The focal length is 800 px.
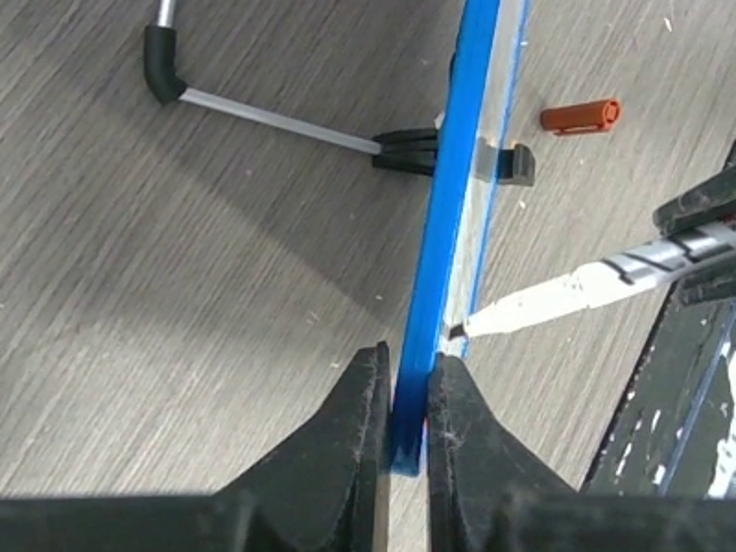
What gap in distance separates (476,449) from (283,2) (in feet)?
0.822

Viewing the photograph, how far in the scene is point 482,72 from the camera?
0.435 ft

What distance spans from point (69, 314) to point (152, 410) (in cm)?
4.5

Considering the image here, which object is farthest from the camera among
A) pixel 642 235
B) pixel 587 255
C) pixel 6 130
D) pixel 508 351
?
pixel 642 235

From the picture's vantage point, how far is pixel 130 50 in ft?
0.903

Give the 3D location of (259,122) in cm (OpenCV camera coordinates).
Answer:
(-4.0, -5.8, 30.3)

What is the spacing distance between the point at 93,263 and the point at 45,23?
7.8cm

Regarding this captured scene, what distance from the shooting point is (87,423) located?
274mm

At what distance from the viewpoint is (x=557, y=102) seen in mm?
398

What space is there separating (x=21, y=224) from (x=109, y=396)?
0.210 ft

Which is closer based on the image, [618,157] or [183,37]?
[183,37]

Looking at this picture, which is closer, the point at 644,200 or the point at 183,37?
the point at 183,37

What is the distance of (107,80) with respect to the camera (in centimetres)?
27.2

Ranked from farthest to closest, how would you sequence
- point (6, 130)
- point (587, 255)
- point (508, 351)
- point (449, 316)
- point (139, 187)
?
point (587, 255)
point (508, 351)
point (139, 187)
point (6, 130)
point (449, 316)

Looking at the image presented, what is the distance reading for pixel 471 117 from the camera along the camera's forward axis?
5.20 inches

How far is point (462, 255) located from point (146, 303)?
16.4 cm

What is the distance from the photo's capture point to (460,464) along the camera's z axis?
0.294ft

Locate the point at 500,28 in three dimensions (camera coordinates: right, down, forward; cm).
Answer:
(2.5, -4.6, 14.6)

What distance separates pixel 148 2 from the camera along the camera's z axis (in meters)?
0.278

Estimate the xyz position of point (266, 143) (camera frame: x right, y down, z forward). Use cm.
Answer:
(-3.8, -5.1, 30.7)

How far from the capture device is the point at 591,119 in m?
0.366

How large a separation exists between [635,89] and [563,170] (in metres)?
0.075

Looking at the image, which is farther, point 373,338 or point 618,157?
point 618,157
